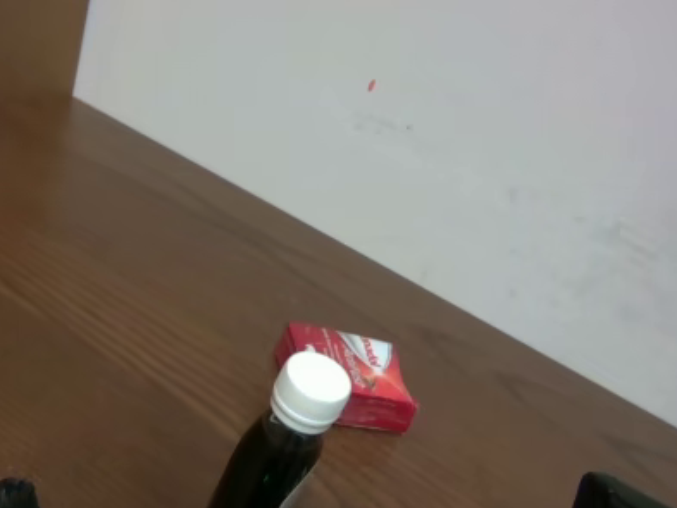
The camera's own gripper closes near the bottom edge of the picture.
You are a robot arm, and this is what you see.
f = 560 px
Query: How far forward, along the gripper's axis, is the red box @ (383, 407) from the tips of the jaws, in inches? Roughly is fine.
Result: 9 inches
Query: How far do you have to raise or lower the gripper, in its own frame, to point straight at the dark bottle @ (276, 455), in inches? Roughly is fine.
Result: Down by 3 inches
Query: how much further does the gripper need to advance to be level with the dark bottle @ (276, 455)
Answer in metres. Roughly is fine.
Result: 0.11 metres
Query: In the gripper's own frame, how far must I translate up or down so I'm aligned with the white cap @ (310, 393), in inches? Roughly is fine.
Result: Down by 2 inches
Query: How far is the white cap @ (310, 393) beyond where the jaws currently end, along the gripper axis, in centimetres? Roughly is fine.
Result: 11 centimetres
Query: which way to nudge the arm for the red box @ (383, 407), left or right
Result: Right
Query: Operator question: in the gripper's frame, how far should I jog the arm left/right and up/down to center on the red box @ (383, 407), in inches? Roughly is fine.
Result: Right by 2 inches, down by 6 inches
